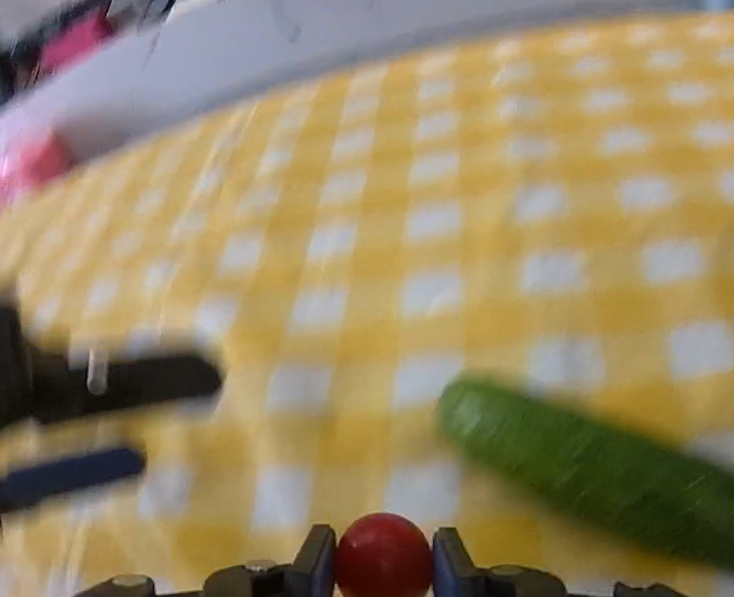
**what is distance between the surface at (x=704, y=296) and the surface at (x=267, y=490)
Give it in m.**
0.221 m.

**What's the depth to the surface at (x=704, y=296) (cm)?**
25.2 cm.

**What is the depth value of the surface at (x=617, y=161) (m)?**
0.339 m.

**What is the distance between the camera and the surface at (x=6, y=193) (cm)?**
189.1 cm.

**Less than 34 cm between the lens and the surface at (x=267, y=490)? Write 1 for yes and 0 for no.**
1

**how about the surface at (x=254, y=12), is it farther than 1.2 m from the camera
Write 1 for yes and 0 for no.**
1

